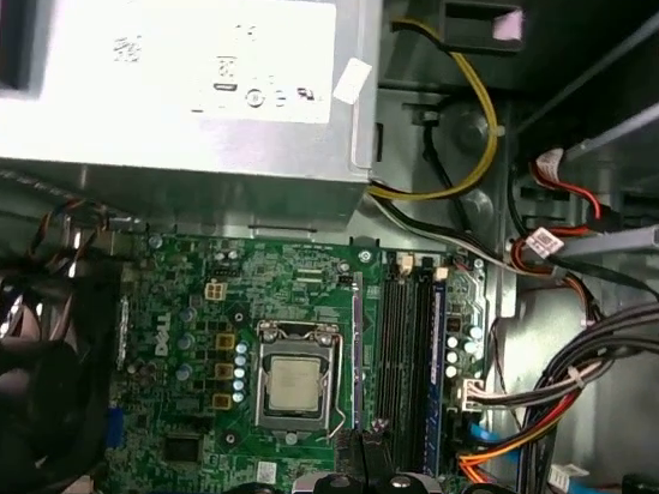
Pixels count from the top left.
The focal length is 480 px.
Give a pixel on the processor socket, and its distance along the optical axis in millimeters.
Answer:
<292, 383>, 287 millimeters
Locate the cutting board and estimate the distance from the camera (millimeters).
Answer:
I'd need a view that shows the cutting board, and this one doesn't.
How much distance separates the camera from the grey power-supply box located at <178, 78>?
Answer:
roughly 163 millimeters
